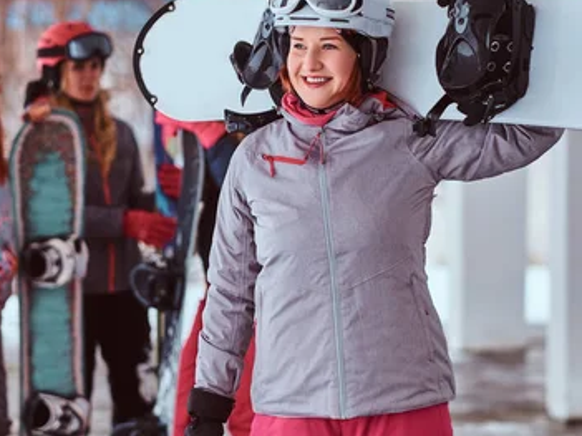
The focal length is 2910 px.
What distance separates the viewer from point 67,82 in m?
9.79

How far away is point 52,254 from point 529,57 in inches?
138

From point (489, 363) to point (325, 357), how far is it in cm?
1289

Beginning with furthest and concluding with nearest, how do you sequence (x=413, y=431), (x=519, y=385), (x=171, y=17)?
1. (x=519, y=385)
2. (x=171, y=17)
3. (x=413, y=431)

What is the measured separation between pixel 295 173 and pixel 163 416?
12.0ft

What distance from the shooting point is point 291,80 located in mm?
5666

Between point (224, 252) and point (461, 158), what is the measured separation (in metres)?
0.52

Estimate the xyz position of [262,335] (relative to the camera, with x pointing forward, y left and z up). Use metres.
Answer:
(5.64, 0.05, -0.23)

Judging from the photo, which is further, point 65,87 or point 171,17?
point 65,87

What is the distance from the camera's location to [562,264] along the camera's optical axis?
14250 mm

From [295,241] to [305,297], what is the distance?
108 millimetres

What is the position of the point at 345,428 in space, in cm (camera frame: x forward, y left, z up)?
(544, -10, -39)

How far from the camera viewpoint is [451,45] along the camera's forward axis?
5.60 m

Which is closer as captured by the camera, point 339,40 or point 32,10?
point 339,40

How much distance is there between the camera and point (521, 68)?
18.3 feet

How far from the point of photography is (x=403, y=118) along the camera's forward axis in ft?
18.8

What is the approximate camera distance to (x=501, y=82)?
552cm

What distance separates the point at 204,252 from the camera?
9114mm

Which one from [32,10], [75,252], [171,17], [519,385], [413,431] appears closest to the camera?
[413,431]

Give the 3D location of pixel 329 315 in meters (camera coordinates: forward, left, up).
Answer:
(5.44, -0.07, -0.18)

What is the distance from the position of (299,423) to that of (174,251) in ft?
12.4

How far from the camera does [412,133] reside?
18.6 ft

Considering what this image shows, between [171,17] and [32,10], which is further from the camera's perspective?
[32,10]
